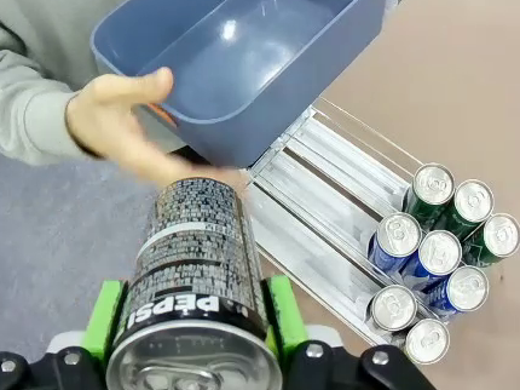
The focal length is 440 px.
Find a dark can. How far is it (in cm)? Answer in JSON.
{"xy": [194, 288], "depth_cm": 11.3}
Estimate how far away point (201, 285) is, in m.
0.115
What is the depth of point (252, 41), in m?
0.495
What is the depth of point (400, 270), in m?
0.529
